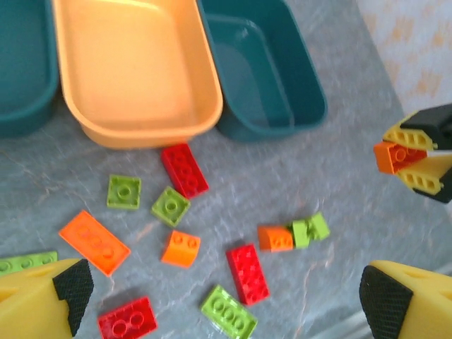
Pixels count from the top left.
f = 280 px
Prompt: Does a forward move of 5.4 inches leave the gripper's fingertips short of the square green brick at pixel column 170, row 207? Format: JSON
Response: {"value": true}

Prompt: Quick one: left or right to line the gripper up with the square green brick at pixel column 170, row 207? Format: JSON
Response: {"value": "left"}

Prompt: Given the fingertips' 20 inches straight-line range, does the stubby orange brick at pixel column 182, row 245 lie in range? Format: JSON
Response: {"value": true}

